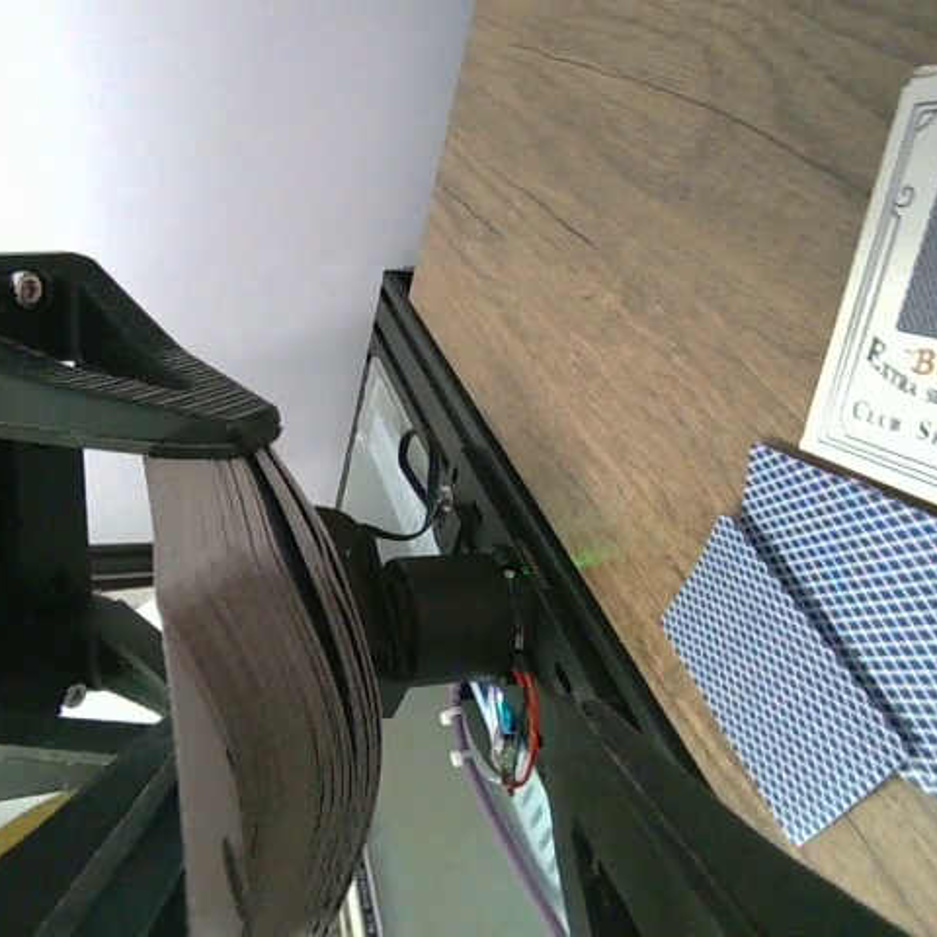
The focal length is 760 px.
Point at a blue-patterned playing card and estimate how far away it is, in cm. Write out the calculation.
Location: (805, 731)
Opposite edges: (688, 582), (855, 803)
Apparent size = sqrt((855 - 688)^2 + (803 - 582)^2) = 277 px
Actual size: about 8.2 cm
Depth = focal length * actual size / apparent size = 760 * 8.2 / 277 = 22.5 cm
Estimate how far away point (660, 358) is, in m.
0.284
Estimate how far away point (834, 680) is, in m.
0.208
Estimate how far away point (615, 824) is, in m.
0.071
